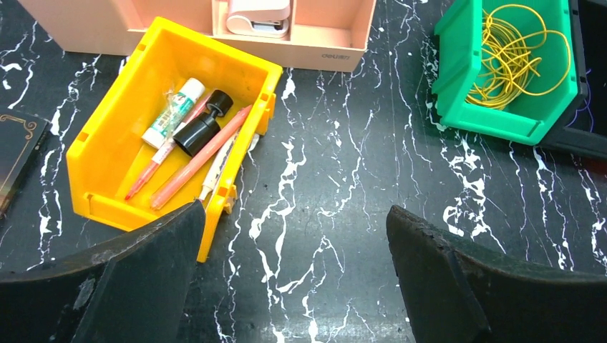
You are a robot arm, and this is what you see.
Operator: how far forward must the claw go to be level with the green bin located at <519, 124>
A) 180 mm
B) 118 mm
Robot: A
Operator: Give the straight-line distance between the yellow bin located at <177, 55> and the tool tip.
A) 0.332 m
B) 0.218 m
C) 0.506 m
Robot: B
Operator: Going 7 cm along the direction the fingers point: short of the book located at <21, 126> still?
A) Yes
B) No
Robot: A
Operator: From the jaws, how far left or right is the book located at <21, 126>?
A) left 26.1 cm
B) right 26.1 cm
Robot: A
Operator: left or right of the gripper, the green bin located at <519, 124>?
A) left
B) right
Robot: B
